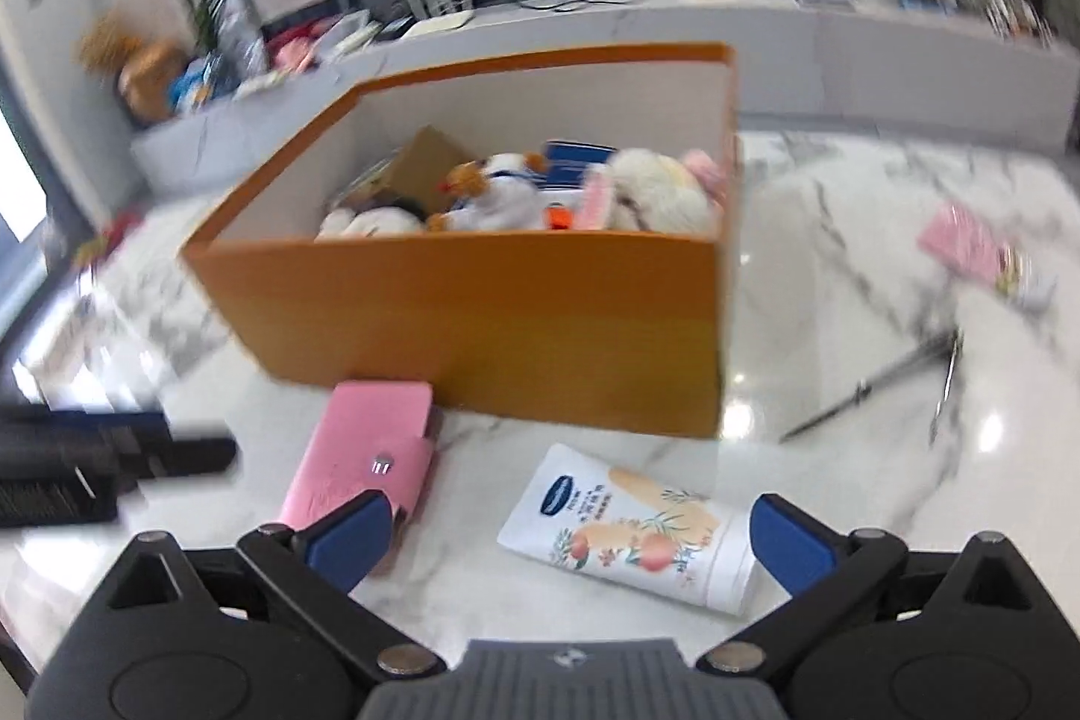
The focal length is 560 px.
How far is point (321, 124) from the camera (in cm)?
35.2
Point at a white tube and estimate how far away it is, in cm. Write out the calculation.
Position in the image: (634, 530)
Edges: (621, 585), (658, 483)
Size in the image = sqrt((658 - 621)**2 + (585 - 483)**2) = 109 px
True size ~ 4.8 cm
Distance = focal length * true size / size in the image = 560 * 4.8 / 109 = 24.7 cm
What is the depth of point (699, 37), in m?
1.16
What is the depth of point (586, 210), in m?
0.29
